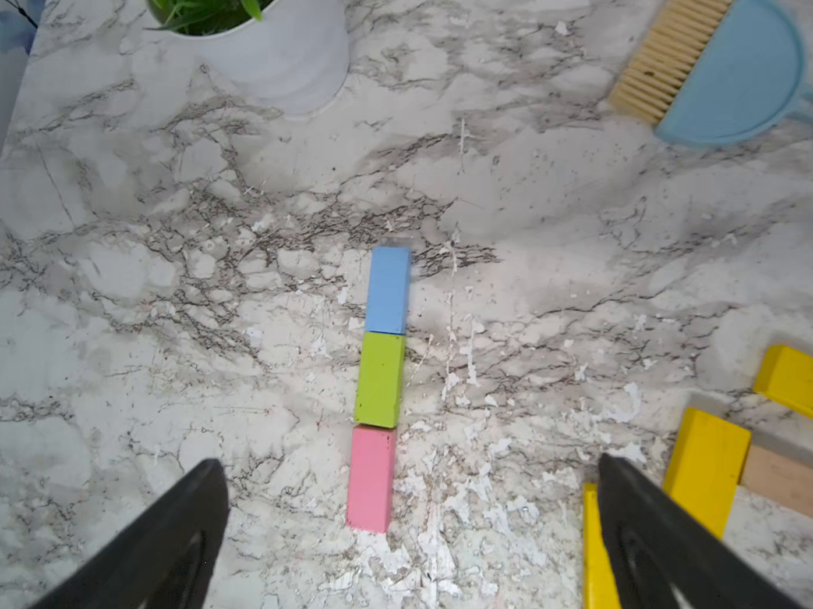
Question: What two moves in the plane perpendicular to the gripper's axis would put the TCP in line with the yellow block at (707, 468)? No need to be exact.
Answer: 18 centimeters right, then 12 centimeters down

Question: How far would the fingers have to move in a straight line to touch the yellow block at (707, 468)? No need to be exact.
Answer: 24 centimeters

